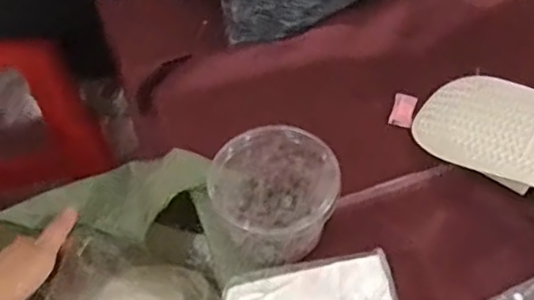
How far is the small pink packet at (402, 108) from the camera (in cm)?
69.4
